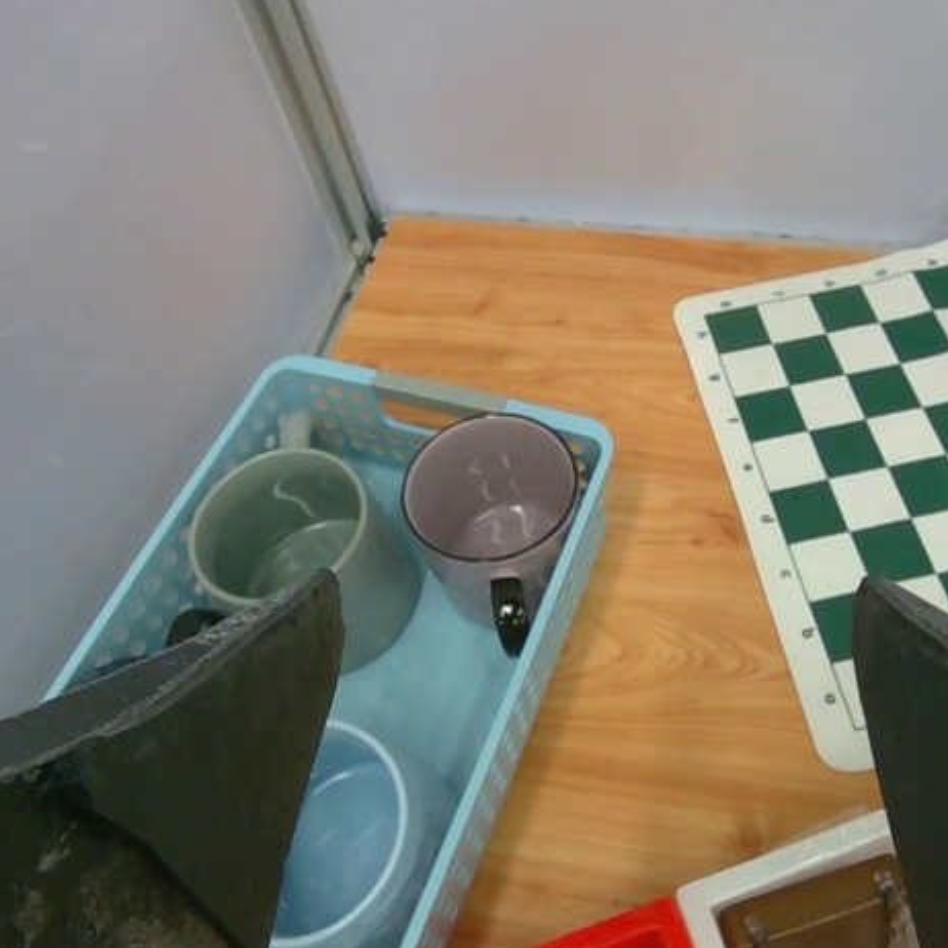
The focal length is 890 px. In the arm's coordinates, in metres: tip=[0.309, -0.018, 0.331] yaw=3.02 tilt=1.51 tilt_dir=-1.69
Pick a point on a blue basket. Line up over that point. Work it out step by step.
Blue basket: at (446, 698)
Going straight down, the gripper lands at: (649, 894)
Offset right in the image ≈ -0.108 m
Offset up in the image ≈ 0.112 m
Image right, in the arm's axes = (cos(yaw), sin(yaw)) = (cos(3.02), sin(3.02)) = (-0.993, 0.121)
Image up, in the arm's axes = (-sin(yaw), cos(yaw)) = (-0.121, -0.993)
Move = offset right · image right + offset up · image up = -0.108 · (-0.993, 0.121) + 0.112 · (-0.121, -0.993) = (0.094, -0.124) m
Target = tip + move = (0.309, -0.018) + (0.094, -0.124) = (0.403, -0.142) m
Distance to move = √(0.094² + (-0.124)²) = 0.156 m
Lined up before moving (within 0.02 m)? 0.156 ≥ 0.02, so no
